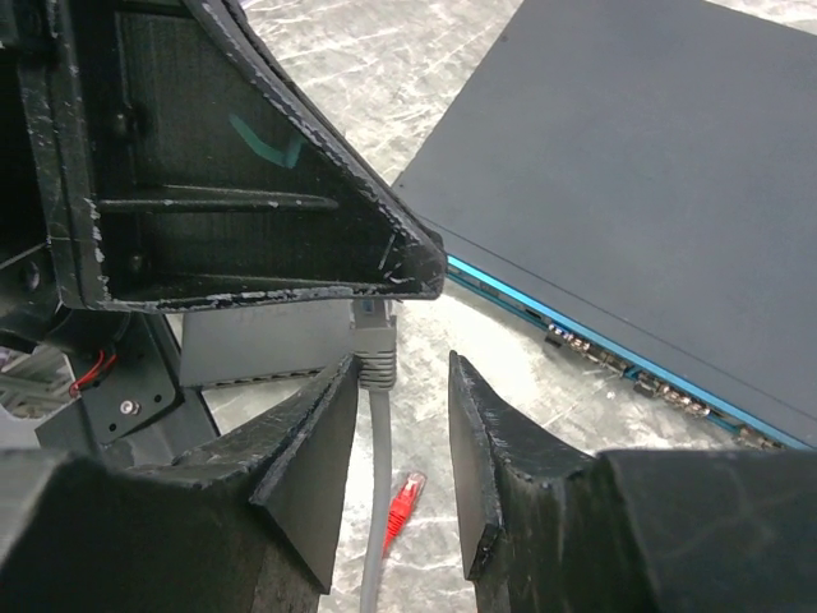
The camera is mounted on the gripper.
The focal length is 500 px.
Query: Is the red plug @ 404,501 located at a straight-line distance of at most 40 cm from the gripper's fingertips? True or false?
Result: True.
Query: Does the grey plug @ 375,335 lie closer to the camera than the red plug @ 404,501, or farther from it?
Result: Closer.
